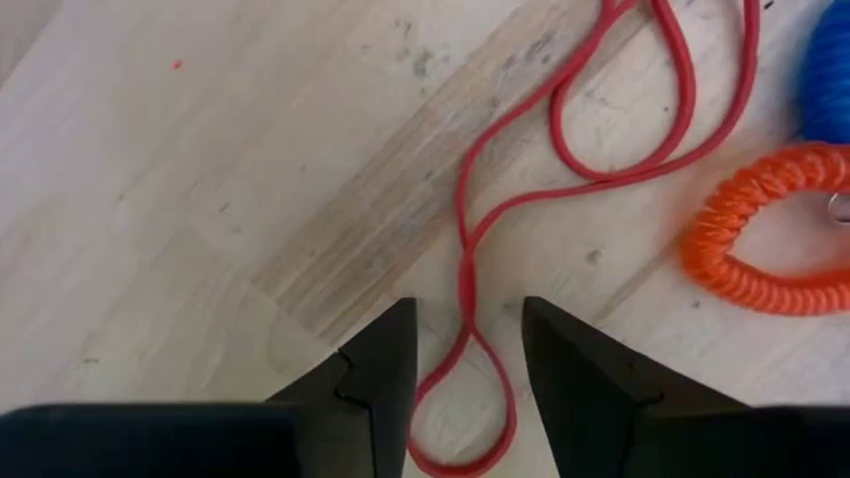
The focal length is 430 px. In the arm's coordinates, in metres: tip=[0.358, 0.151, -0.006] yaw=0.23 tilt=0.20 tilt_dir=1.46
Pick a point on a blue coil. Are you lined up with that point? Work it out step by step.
Blue coil: pixel (825, 79)
Where the gripper would land: (468, 313)
Gap right in the image ≈ 0.071 m
Gap up in the image ≈ 0.055 m
Image right, in the arm's axes = (cos(yaw), sin(yaw)) = (cos(0.23), sin(0.23)) = (0.974, 0.228)
Image up, in the arm's axes = (-sin(yaw), cos(yaw)) = (-0.228, 0.974)
Move = gap right × image right + gap up × image up = 0.071 × (0.974, 0.228) + 0.055 × (-0.228, 0.974) = (0.057, 0.070) m
Goal = tip + move = (0.358, 0.151) + (0.057, 0.070) = (0.415, 0.221) m
Distance to move = √(0.057² + 0.070²) = 0.090 m
Lined up (within 0.02 m)? 0.090 ≥ 0.02, so no
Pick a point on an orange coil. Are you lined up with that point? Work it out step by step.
Orange coil: pixel (806, 167)
Where the gripper would land: (468, 313)
Gap right in the image ≈ 0.065 m
Gap up in the image ≈ 0.036 m
Image right, in the arm's axes = (cos(yaw), sin(yaw)) = (cos(0.23), sin(0.23)) = (0.974, 0.228)
Image up, in the arm's axes = (-sin(yaw), cos(yaw)) = (-0.228, 0.974)
Move = gap right × image right + gap up × image up = 0.065 × (0.974, 0.228) + 0.036 × (-0.228, 0.974) = (0.055, 0.050) m
Goal = tip + move = (0.358, 0.151) + (0.055, 0.050) = (0.413, 0.201) m
Distance to move = √(0.055² + 0.050²) = 0.074 m
Lined up (within 0.02 m)? 0.074 ≥ 0.02, so no
